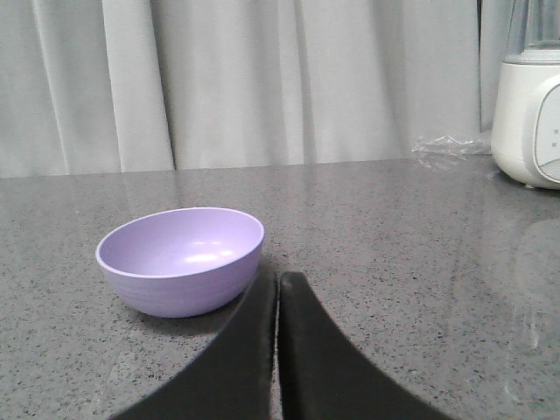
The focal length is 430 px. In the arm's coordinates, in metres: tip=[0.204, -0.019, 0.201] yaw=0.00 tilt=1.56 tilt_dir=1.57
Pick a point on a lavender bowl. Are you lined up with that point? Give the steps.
Lavender bowl: at (179, 262)
Where the gripper would land, going straight down: below the image
Gap right in the image: about -0.092 m
Gap up in the image: about 0.250 m
Image right, in the arm's axes = (cos(yaw), sin(yaw)) = (cos(0.00), sin(0.00)) = (1.000, 0.000)
Image up, in the arm's axes = (-sin(yaw), cos(yaw)) = (0.000, 1.000)
Move = gap right * image right + gap up * image up = -0.092 * (1.000, 0.000) + 0.250 * (0.000, 1.000) = (-0.092, 0.250) m
Target = tip + move = (0.204, -0.019) + (-0.092, 0.250) = (0.112, 0.231) m
Distance to move = sqrt((-0.092)^2 + 0.250^2) = 0.266 m
Lined up (within 0.02 m)? 0.266 >= 0.02, so no
